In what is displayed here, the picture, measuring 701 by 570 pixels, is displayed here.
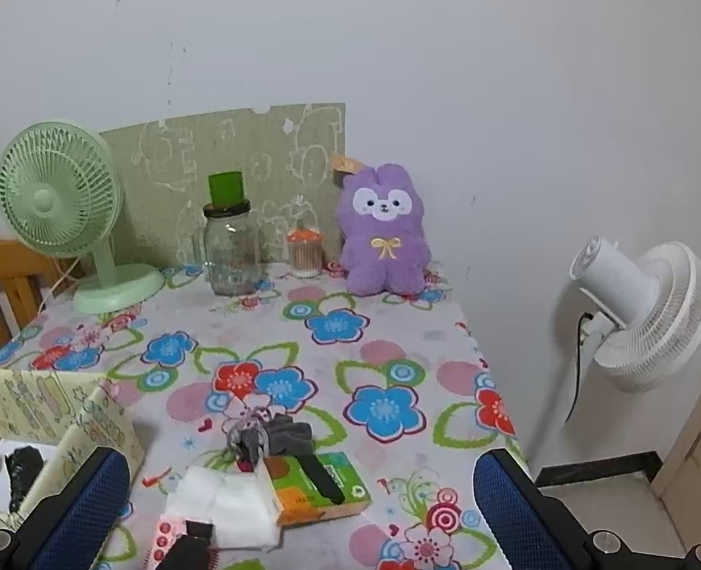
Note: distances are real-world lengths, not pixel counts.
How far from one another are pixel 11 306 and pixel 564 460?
1.536 m

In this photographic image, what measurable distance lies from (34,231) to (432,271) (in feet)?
2.121

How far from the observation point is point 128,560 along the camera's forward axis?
22.5 cm

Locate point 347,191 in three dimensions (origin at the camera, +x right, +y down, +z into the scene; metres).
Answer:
(-0.002, -0.150, 0.659)

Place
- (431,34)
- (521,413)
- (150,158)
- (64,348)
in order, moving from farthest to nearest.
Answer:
(521,413) → (150,158) → (431,34) → (64,348)

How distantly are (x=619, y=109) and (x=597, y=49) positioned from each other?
12.3cm

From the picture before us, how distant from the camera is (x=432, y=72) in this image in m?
0.632

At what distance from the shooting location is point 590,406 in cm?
94.6

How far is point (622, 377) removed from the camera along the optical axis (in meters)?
0.589

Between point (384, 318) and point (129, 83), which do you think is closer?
point (384, 318)

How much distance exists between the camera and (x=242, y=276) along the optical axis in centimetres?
61.6

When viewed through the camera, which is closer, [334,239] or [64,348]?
[64,348]

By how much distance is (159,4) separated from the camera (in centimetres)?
55.4

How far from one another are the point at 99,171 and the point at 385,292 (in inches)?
17.87

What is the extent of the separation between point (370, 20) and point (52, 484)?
73.1 cm

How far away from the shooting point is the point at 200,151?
2.223ft

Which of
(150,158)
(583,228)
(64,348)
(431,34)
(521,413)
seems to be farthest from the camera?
(521,413)

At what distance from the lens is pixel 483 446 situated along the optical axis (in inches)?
13.67

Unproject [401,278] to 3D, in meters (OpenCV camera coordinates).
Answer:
(0.075, -0.010, 0.614)

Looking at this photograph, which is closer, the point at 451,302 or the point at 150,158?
the point at 451,302

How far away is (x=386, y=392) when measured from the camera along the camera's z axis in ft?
1.385

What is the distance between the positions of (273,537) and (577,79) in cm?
83.1

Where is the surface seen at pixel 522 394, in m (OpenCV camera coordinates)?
(0.411, 0.244, 0.901)
